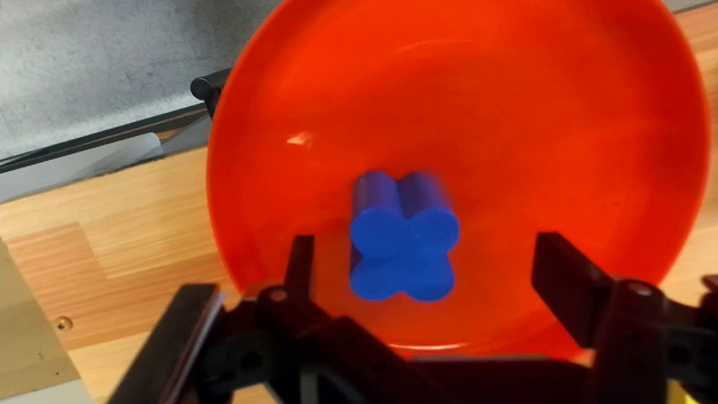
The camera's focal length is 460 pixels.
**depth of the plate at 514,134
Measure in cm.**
about 16.9cm

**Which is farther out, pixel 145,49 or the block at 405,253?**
pixel 145,49

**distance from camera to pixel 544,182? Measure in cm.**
about 17.4cm

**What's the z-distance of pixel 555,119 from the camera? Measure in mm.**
about 164mm

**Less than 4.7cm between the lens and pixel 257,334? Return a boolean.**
false

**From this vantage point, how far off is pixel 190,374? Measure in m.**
about 0.090m

